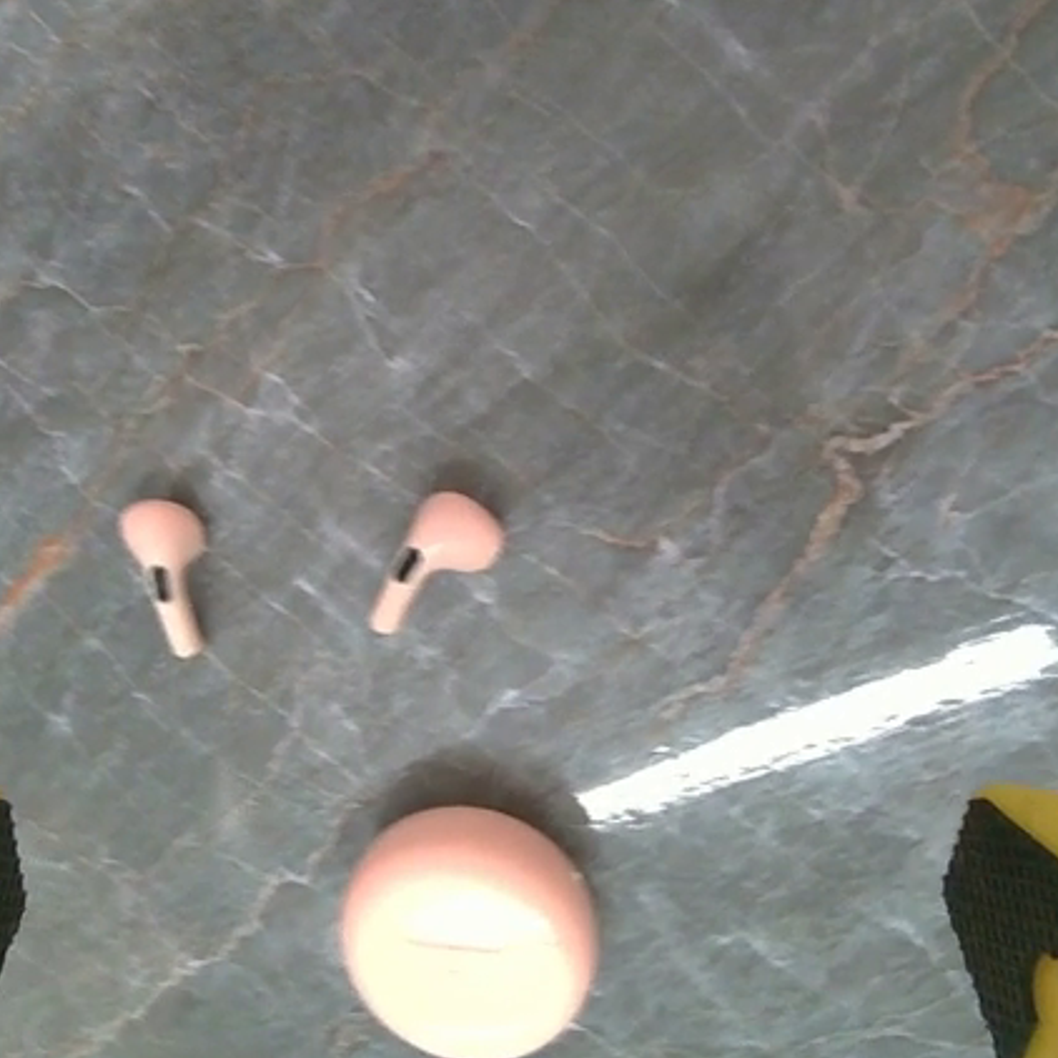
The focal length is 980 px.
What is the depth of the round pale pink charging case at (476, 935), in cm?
18.6
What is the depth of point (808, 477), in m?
0.170
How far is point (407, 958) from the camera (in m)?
0.181
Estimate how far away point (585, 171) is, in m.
0.169
